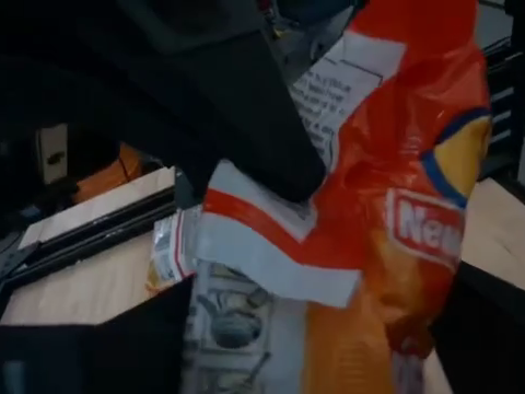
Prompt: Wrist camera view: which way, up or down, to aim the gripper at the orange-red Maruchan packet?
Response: Direction: up.

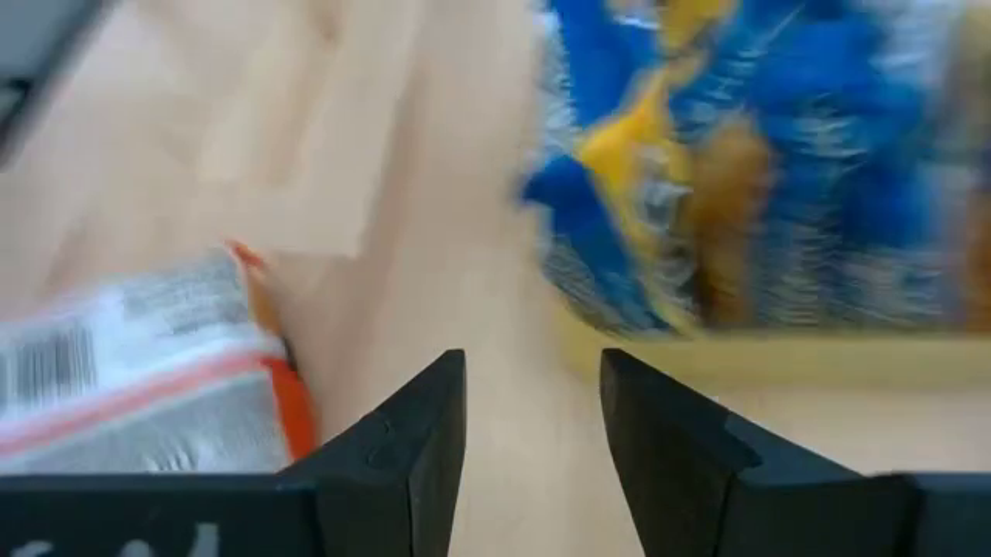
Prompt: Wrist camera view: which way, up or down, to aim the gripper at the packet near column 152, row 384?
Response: Direction: down.

